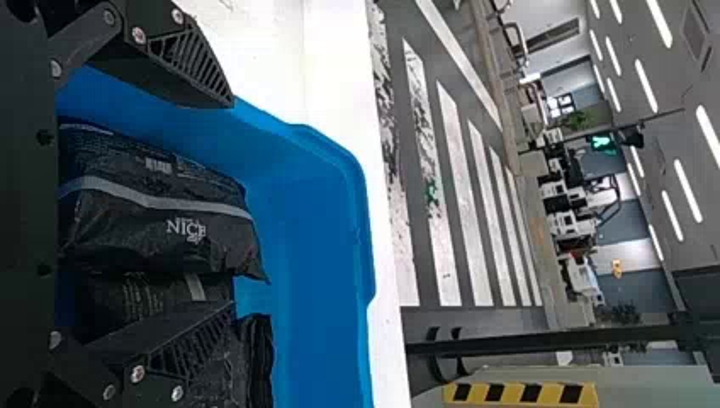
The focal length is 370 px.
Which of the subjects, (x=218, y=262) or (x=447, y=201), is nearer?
(x=218, y=262)

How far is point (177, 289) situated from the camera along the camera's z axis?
0.203 meters

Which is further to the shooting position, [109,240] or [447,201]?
[447,201]

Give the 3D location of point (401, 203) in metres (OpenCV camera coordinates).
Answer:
(0.229, 0.003, 2.319)

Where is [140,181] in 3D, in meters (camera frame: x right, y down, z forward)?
(-0.117, -0.011, 0.191)

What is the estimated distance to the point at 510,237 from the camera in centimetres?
485.7

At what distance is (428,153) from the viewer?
9.806 feet

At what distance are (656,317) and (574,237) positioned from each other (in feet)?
6.033

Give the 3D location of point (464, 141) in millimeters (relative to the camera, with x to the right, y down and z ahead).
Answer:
(1091, -667, 4051)

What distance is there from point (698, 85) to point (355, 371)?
6.161 m

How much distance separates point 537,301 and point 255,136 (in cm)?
592.4

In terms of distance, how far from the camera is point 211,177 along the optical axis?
23.5 centimetres

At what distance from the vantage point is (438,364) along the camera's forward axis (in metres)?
2.137

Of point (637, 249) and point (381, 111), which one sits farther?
point (637, 249)

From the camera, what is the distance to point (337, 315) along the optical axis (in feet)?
0.926

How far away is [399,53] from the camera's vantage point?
301.9 centimetres

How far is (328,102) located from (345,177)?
176 mm

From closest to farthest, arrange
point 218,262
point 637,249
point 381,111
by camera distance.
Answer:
point 218,262
point 381,111
point 637,249

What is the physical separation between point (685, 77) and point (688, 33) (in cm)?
57.4

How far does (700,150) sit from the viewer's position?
15.936ft

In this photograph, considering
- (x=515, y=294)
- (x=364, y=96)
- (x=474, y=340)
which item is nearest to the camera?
(x=364, y=96)

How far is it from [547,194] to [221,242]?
7.943 metres

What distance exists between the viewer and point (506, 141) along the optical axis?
6272 millimetres
